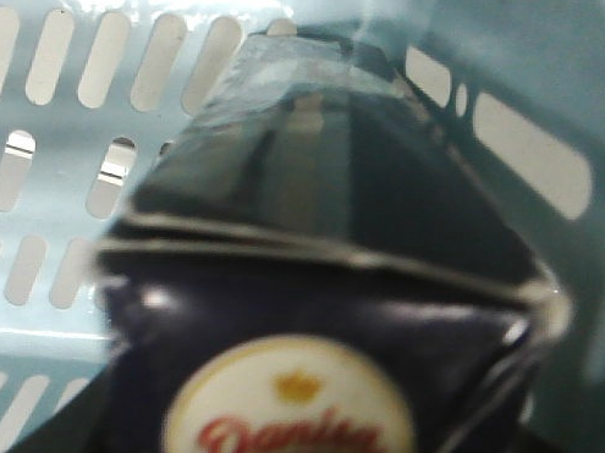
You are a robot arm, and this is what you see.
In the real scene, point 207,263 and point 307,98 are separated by 2.0 in, point to point.
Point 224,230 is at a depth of 2.4 in.
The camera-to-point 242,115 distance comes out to 3.8 in.
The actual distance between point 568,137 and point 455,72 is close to 2.3 in.
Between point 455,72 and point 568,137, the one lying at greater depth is point 455,72.
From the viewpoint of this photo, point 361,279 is 2.3 in away.
